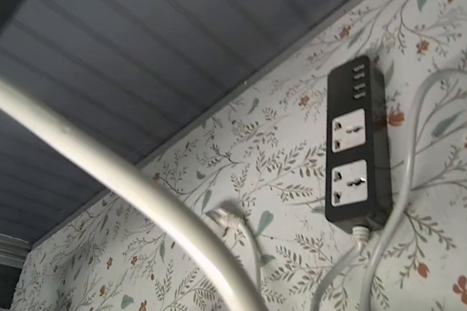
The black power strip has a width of 5.5 centimeters.
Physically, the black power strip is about 15.8 centimeters in length.
